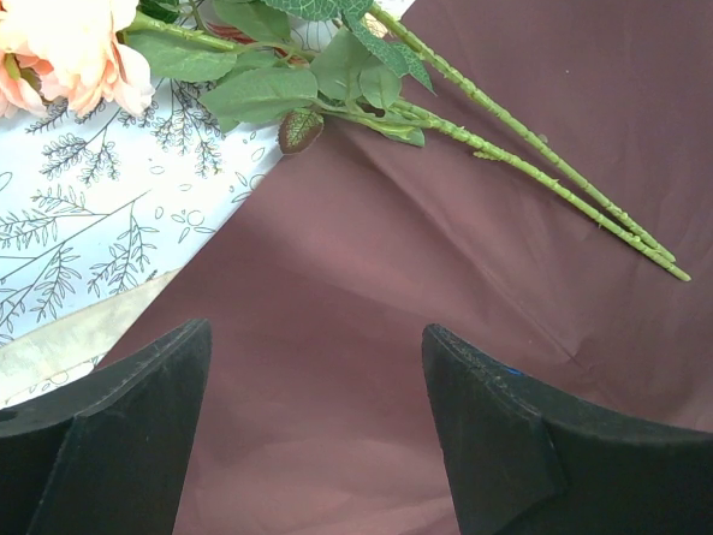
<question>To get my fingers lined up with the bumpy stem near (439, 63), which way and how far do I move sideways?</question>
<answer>right 5.9 cm</answer>
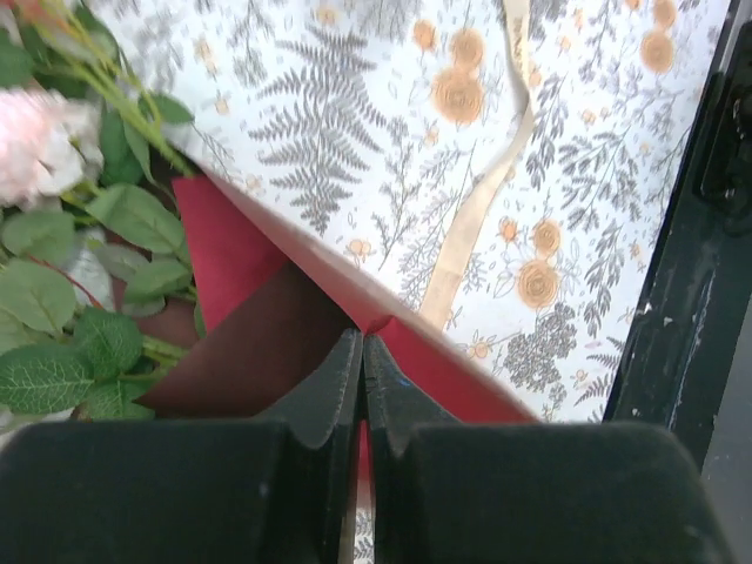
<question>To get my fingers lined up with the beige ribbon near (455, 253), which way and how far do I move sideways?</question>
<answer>right 7.2 cm</answer>
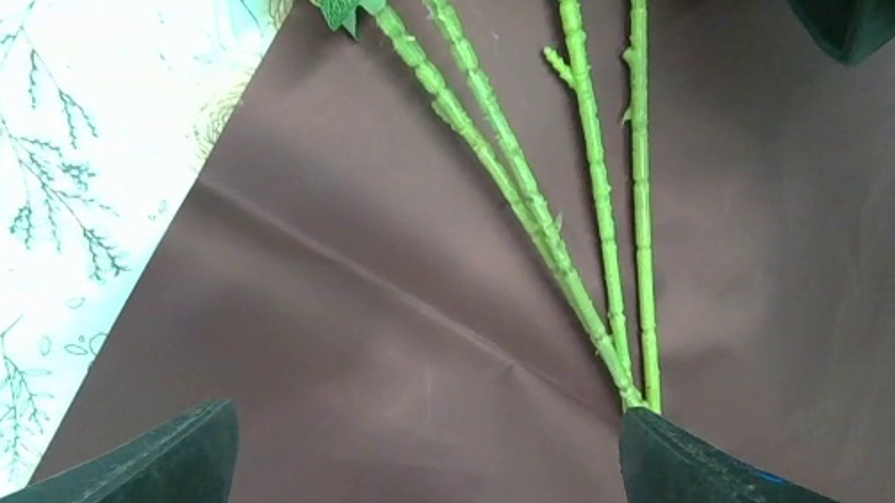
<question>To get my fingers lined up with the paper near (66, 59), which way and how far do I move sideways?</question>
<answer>left 10.6 cm</answer>
